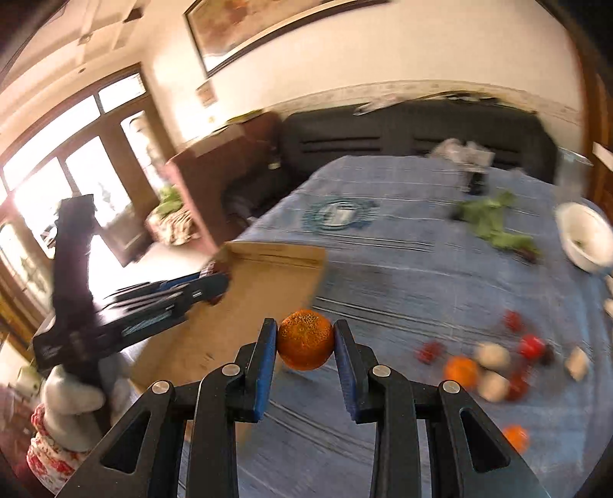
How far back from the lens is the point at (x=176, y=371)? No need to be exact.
1 foot
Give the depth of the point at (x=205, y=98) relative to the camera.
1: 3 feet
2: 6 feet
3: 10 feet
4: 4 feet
2
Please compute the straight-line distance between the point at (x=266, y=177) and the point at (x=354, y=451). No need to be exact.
5 feet
